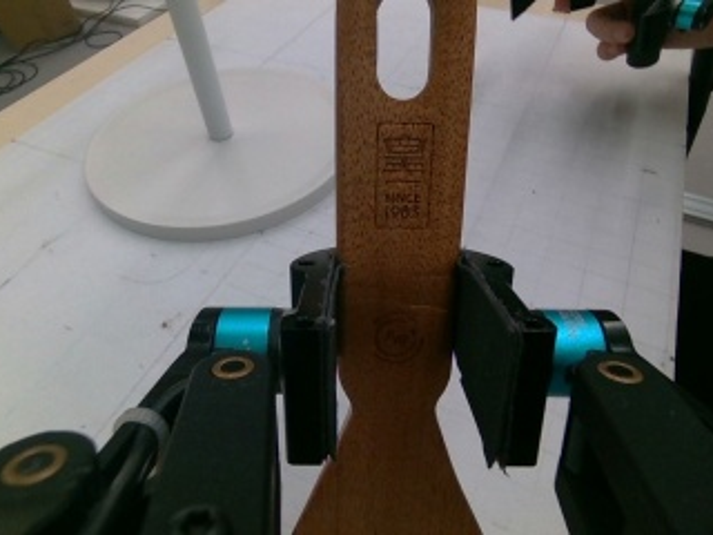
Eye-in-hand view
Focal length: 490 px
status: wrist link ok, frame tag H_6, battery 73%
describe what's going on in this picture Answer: a black gripper with bright blue parts is holding a brown wooden utensil upright between its two jaws. behind it is a white table with a round white base and a pole on it. part of a person's hand shows in the top right corner.
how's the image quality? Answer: a bit soft and grainy
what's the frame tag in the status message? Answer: the frame tag is H_6.
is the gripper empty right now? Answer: no, it's holding something
How far back from the lens is the spatula seen at 395,277? Answer: About 9.4 centimeters.
